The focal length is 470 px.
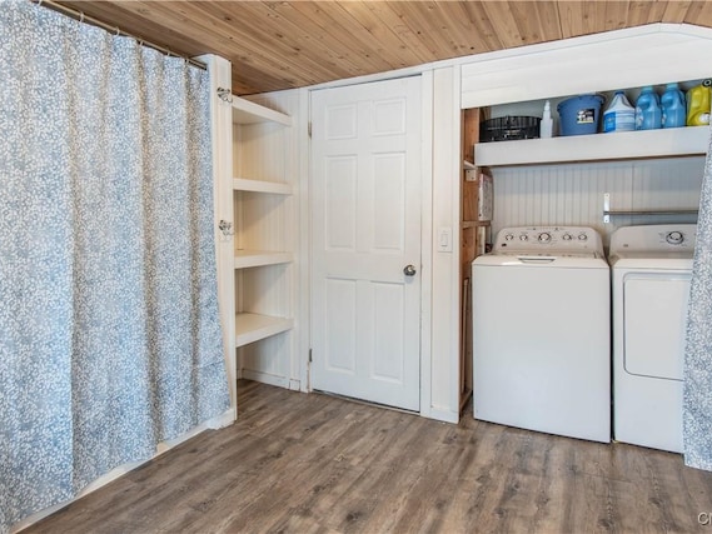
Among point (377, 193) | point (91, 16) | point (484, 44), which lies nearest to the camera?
point (91, 16)

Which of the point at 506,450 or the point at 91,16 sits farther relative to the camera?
the point at 506,450

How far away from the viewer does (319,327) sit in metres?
3.35

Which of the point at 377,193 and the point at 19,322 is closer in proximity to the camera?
the point at 19,322

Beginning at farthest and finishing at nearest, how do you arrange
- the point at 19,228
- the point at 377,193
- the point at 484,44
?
the point at 377,193, the point at 484,44, the point at 19,228

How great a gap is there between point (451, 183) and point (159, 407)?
6.68ft

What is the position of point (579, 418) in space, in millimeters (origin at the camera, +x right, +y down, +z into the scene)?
(1240, 840, 2638)

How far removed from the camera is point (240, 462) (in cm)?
240

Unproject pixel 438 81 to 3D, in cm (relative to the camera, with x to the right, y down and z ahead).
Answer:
(49, -110, 282)

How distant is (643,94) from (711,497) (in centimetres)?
207

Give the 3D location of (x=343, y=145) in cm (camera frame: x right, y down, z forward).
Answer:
(-9, -81, 315)

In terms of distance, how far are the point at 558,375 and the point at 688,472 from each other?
27.7 inches

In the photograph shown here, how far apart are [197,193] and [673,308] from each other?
257 cm

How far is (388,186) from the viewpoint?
302 centimetres

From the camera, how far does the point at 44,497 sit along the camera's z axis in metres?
1.85

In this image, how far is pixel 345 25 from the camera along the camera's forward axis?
2.22 meters

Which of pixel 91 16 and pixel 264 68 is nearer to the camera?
pixel 91 16

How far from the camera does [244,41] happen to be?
242cm

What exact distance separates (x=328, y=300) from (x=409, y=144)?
3.90ft

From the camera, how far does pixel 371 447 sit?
2.58 m

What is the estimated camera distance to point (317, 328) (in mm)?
3355

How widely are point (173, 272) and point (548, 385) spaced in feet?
7.06

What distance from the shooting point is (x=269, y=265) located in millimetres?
3505
